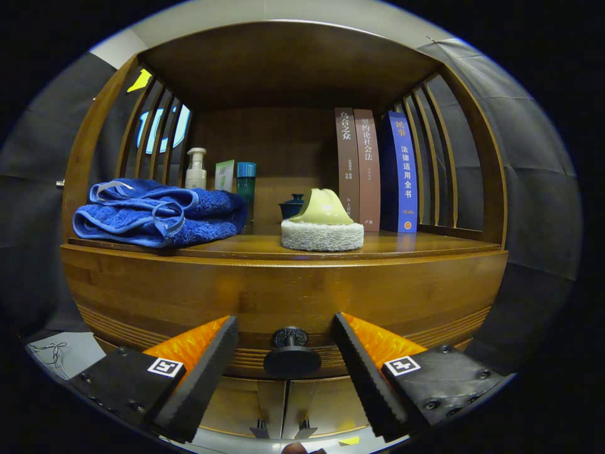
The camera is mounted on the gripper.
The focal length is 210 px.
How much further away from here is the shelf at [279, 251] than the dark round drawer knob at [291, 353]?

Close to 49 mm.

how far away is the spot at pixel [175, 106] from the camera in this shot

Roughly 343 mm.

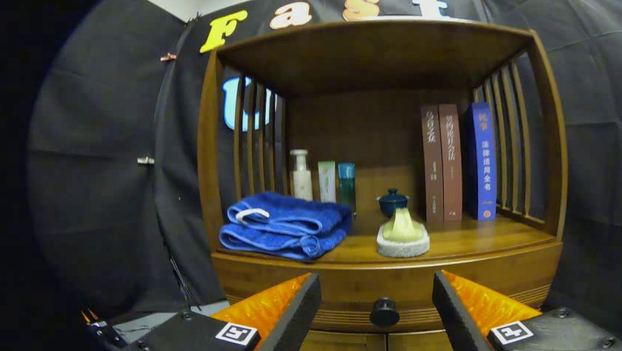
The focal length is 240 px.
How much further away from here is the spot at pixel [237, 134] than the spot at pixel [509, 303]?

Close to 381 mm.

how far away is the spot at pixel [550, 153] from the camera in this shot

Roughly 217 mm.

